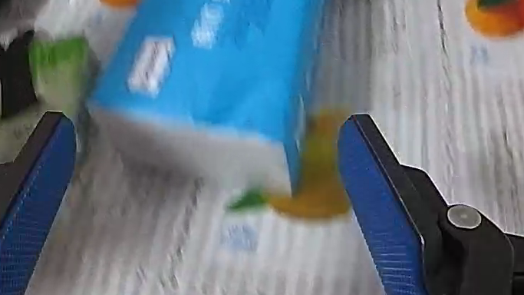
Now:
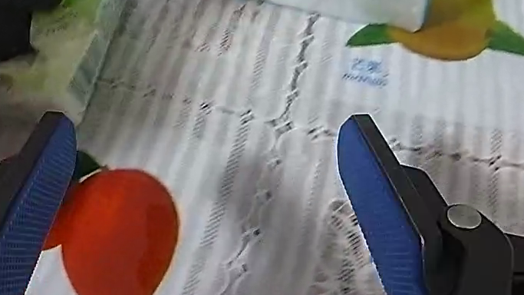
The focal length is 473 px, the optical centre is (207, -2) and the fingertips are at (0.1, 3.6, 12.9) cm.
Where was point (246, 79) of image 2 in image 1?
[140, 243]
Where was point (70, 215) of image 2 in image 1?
out of view
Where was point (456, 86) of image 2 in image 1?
[321, 244]
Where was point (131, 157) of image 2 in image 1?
out of view
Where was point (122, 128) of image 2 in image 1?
[46, 279]
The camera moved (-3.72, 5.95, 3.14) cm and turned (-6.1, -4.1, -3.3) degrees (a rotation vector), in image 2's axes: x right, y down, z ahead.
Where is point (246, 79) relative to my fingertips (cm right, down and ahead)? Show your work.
Same point in image 1: (140, 243)
Lens distortion: too large to triangulate
Depth by eye ≈ 18.0 cm
Right of the camera = (x - centre x) · depth / focal length = (246 - 207) · 18.0 / 473 = 1.5 cm
Down from the camera = (y - centre y) · depth / focal length = (79 - (-2)) · 18.0 / 473 = 3.1 cm
From the fingertips = (right, down, depth) - fingertips = (1.5, 3.1, 18.0) - (0.1, 3.6, 12.9) = (1.4, -0.5, 5.1) cm
Between the fingers? no
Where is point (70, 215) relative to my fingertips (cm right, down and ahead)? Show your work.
Same point in image 1: out of view, so can't triangulate
Depth by eye ≈ 15.3 cm
Right of the camera ≈ -5.0 cm
Down from the camera ≈ 7.8 cm
From the fingertips = (right, down, depth) - fingertips = (-5.0, 7.8, 15.3) - (0.1, 3.6, 12.9) = (-5.1, 4.2, 2.4) cm
Between the fingers? no
